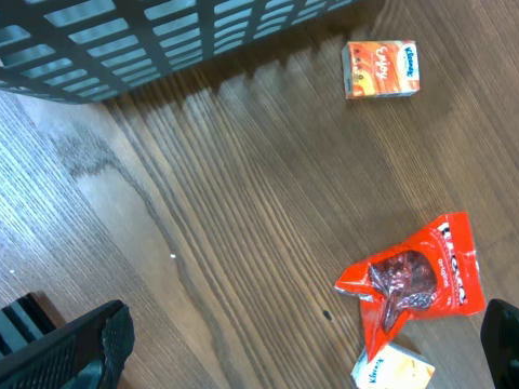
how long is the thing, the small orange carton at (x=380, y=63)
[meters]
Looks like 0.076 m.
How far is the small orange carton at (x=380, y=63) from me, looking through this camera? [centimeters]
34.7 cm from the camera.
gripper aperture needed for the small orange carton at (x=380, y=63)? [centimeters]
My estimate is 5.4 cm.
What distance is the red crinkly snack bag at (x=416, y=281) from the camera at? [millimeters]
Around 342 mm.
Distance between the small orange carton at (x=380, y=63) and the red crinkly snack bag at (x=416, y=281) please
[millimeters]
Roughly 218 mm in a straight line.
